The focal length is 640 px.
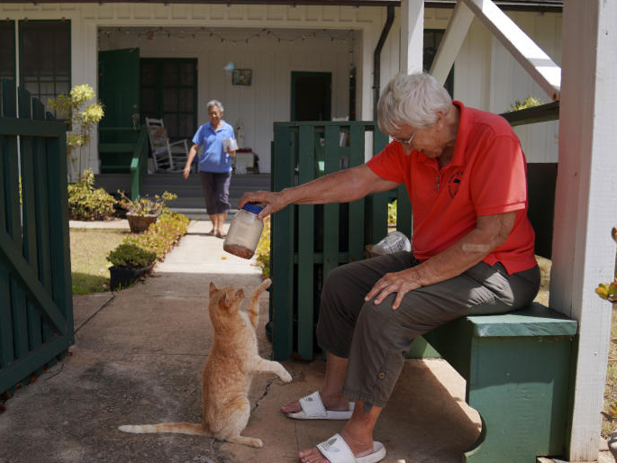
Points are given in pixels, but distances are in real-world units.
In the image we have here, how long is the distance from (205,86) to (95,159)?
4.02 metres

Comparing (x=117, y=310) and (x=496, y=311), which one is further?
(x=117, y=310)

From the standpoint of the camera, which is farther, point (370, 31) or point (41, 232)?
point (370, 31)

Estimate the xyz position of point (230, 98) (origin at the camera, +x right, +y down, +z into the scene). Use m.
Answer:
(-1.92, -3.25, 15.52)

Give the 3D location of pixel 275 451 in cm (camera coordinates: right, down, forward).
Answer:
(-15, 100, 286)

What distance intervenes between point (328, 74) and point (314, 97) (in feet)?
2.93

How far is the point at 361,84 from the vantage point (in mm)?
12810

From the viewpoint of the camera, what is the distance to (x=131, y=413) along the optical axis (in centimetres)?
316

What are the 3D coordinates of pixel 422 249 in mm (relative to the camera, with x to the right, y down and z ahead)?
(528, 82, 2993)

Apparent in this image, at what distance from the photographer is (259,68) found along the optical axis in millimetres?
15570

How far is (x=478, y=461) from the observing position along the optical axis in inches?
105

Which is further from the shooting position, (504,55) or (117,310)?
(504,55)

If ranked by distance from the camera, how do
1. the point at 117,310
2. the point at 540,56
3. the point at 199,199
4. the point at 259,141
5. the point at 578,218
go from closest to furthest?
the point at 578,218, the point at 540,56, the point at 117,310, the point at 199,199, the point at 259,141

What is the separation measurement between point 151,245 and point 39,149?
12.1 feet

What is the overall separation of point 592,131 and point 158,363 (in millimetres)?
2717

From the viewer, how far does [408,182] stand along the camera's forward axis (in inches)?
124

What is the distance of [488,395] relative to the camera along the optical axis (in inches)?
103

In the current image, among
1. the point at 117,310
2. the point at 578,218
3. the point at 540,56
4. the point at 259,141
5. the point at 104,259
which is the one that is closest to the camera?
the point at 578,218

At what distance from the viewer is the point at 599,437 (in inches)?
105

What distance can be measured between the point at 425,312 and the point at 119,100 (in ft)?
39.6

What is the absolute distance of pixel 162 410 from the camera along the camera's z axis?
322cm

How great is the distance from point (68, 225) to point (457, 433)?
2.63 m

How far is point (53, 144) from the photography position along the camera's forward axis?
3.90 metres
